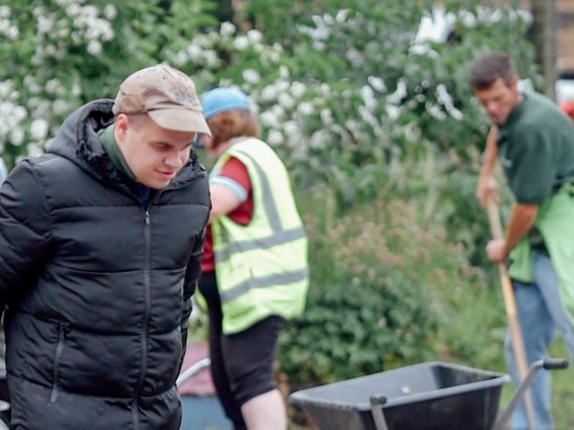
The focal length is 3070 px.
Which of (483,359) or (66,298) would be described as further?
(483,359)

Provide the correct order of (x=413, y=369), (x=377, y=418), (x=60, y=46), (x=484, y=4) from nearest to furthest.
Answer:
(x=377, y=418), (x=413, y=369), (x=60, y=46), (x=484, y=4)

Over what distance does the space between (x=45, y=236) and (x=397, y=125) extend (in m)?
8.85

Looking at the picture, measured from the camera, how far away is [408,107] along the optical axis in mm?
16537

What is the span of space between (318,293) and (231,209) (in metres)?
3.94

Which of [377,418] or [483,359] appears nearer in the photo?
[377,418]

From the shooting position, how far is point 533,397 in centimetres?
1302

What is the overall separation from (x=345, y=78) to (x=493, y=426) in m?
5.76

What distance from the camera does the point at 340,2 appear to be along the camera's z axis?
53.1 feet

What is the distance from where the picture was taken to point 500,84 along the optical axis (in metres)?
12.4

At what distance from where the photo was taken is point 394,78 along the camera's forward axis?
16.3 metres

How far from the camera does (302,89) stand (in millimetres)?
15327

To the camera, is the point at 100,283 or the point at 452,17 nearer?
the point at 100,283

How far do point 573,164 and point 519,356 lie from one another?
82cm

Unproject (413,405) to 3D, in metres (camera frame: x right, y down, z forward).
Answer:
(0.41, 0.62, 9.94)

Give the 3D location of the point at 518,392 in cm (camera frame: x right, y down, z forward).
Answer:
(77, 59, 1016)

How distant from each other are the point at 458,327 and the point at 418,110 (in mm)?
1183

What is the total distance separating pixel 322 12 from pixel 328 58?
22.9 inches

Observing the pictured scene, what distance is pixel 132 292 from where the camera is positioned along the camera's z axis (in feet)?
25.2

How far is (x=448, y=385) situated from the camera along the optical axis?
1148 cm

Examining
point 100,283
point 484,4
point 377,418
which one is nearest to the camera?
point 100,283

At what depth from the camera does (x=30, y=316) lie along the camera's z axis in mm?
7787

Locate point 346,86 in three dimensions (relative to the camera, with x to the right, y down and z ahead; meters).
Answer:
(0.30, -0.65, 15.60)
